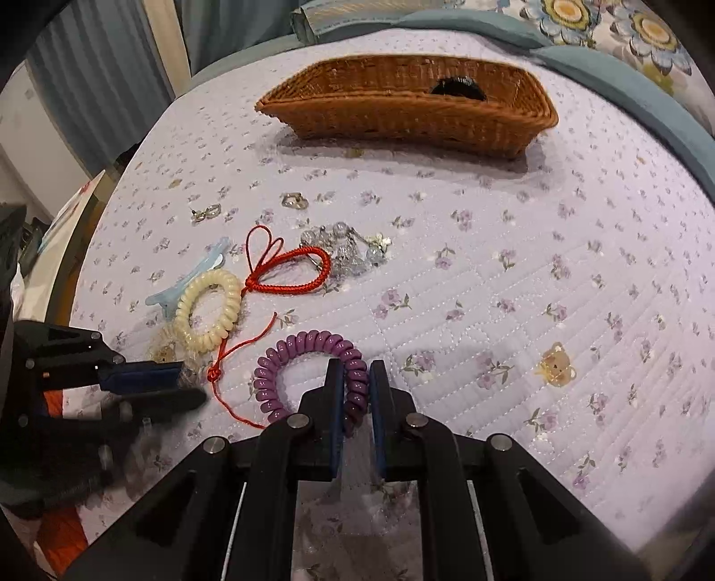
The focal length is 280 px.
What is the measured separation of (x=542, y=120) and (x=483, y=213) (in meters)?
0.09

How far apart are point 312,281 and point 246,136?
26.6cm

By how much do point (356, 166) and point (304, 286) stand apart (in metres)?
0.13

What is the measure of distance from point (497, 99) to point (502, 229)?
9.25 inches

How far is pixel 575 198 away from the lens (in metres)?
0.17

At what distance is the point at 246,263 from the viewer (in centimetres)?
17.6

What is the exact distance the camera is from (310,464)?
0.07 metres

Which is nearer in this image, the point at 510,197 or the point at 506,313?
the point at 506,313

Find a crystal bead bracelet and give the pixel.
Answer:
(344, 246)

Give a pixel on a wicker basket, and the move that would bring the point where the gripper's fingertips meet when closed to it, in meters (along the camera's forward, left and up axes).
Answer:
(402,107), offset (0.043, -0.035, 0.183)

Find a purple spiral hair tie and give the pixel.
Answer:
(286,357)

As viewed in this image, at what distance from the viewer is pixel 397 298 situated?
0.15 metres

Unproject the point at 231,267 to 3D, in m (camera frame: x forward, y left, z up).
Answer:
(0.176, 0.086, 0.021)

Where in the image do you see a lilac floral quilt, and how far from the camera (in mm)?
(513, 277), 140 mm

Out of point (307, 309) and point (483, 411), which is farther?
point (307, 309)

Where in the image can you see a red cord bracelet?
(291, 272)

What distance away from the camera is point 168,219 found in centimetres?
22.1

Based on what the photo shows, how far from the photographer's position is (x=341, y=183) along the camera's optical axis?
20.9 cm

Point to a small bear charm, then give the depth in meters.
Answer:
(557, 364), 0.109 meters

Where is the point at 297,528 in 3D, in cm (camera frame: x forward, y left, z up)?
(8.7, 2.6, -10.1)

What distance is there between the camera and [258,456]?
62mm

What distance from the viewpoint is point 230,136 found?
0.30 m

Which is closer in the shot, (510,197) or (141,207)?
(510,197)
